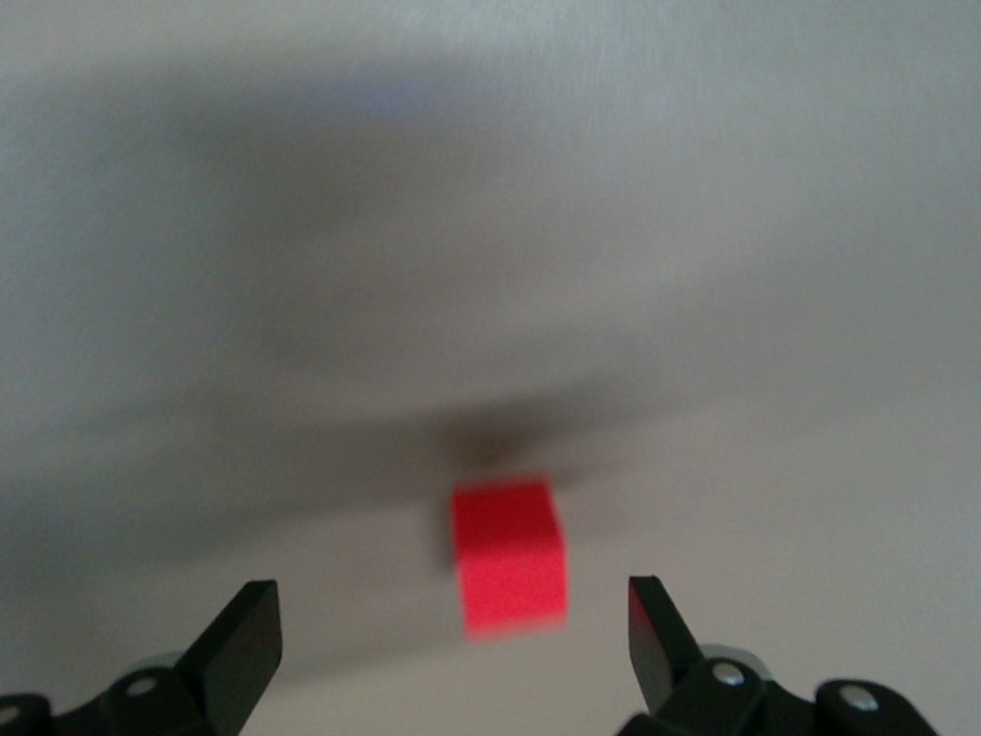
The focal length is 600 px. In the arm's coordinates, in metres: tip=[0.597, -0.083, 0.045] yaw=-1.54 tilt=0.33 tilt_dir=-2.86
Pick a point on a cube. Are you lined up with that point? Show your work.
Cube: pixel (508, 557)
Spot straight below the gripper: (454, 571)
Offset right in the picture ≈ 0.015 m
Offset up in the picture ≈ 0.005 m
Picture right, in the arm's axes = (cos(yaw), sin(yaw)) = (cos(-1.54), sin(-1.54)) = (0.031, -1.000)
Picture up, in the arm's axes = (-sin(yaw), cos(yaw)) = (1.000, 0.031)
Move = offset right × picture right + offset up × picture up = 0.015 × (0.031, -1.000) + 0.005 × (1.000, 0.031) = (0.005, -0.015) m
Goal = tip + move = (0.597, -0.083) + (0.005, -0.015) = (0.602, -0.098) m
Length of the move = √(0.005² + (-0.015)²) = 0.016 m
Lined up (within 0.02 m)? 0.016 < 0.02, so yes
